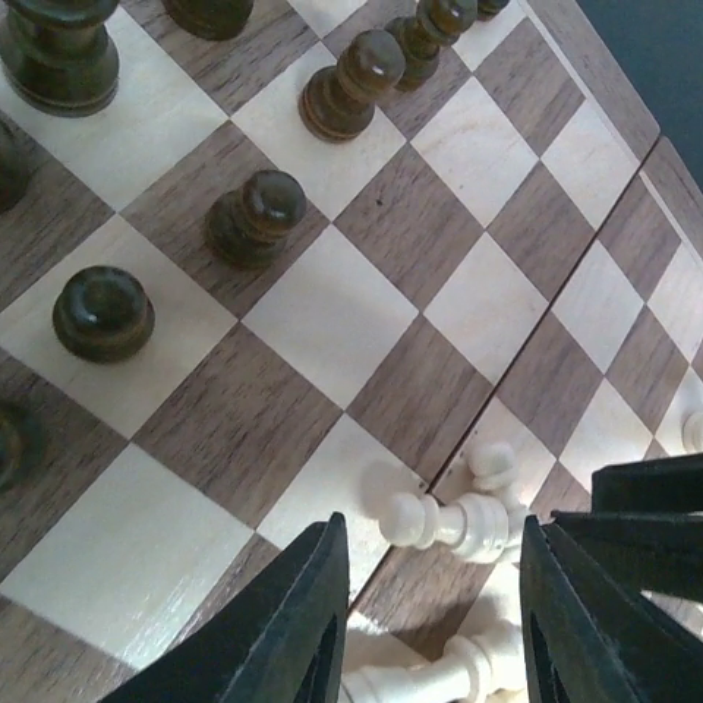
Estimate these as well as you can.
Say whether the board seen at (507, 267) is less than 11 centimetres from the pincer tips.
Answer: yes
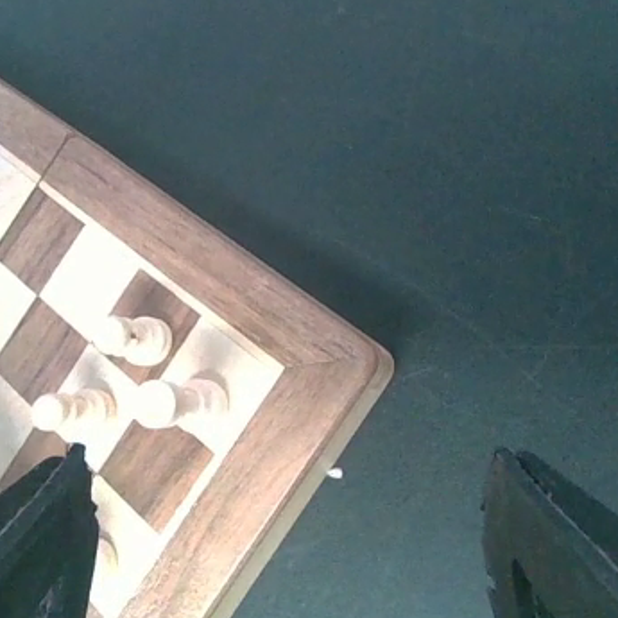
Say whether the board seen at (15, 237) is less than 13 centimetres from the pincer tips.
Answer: no
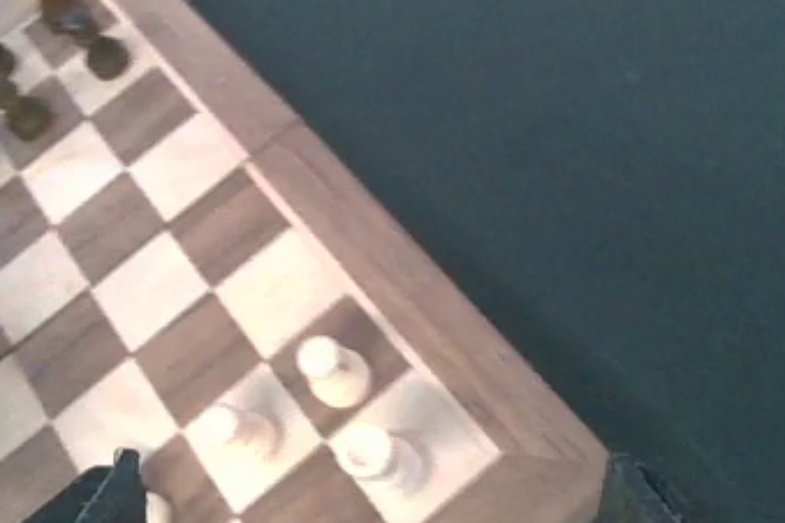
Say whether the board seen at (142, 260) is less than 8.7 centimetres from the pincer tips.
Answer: no
